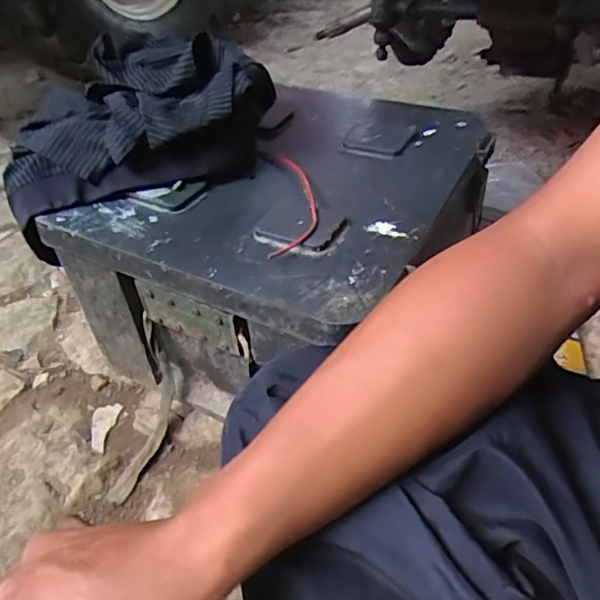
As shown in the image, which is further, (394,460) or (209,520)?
(394,460)

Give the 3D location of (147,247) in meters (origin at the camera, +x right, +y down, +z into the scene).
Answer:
(-0.133, -0.046, 0.463)

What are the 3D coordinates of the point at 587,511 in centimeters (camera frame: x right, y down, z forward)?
(16.6, 12.2, 30.8)

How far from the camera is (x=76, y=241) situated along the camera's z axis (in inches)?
19.07

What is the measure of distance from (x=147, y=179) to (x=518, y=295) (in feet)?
1.19

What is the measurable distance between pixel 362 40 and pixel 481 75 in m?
0.36

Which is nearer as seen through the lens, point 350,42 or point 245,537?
point 245,537

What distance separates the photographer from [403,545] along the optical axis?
27.6 centimetres

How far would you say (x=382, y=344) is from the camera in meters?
0.29

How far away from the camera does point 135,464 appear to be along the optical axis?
0.56 metres

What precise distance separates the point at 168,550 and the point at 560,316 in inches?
9.35

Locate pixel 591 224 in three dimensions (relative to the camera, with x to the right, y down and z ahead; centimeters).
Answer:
(15.0, -3.9, 27.4)

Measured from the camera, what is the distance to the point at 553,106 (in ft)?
3.88

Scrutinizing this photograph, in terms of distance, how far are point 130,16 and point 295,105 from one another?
2.354 feet

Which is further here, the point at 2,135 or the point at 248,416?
the point at 2,135

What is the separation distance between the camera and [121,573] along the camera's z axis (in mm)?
243

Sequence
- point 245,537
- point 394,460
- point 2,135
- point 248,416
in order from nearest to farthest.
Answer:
point 245,537
point 394,460
point 248,416
point 2,135

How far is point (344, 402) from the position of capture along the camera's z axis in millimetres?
275

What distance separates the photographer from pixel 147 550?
25.0cm

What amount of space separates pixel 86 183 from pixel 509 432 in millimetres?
419

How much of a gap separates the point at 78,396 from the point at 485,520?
0.50m

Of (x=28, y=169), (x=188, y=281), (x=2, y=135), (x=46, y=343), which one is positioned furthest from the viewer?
(x=2, y=135)

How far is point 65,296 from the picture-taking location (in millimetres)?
768
